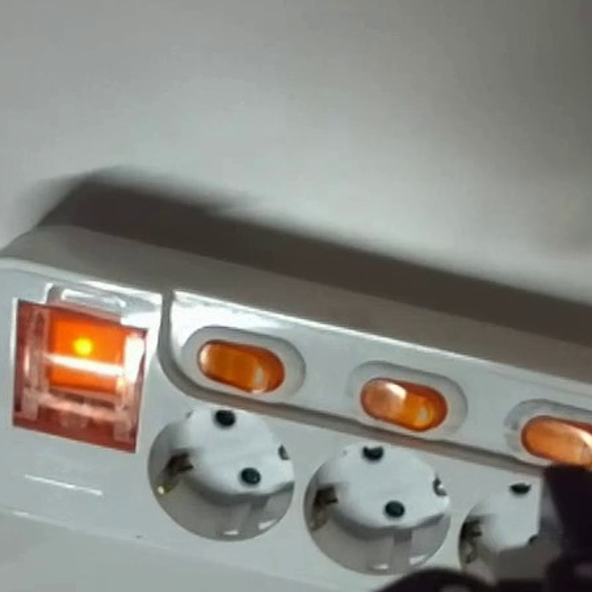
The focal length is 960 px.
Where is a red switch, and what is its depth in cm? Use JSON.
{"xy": [79, 370], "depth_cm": 24.5}
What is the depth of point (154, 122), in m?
0.26
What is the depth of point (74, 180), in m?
0.26
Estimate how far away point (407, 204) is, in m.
0.26
